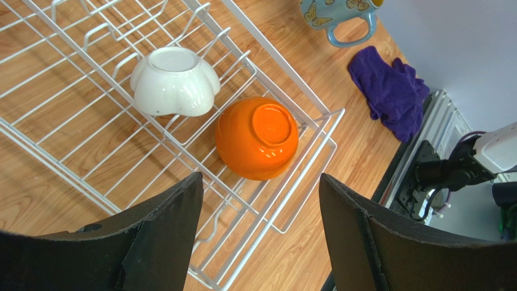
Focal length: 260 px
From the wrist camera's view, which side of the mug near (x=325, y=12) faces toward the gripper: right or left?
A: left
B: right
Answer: A
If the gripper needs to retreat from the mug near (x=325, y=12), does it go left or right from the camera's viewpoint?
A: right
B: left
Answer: B
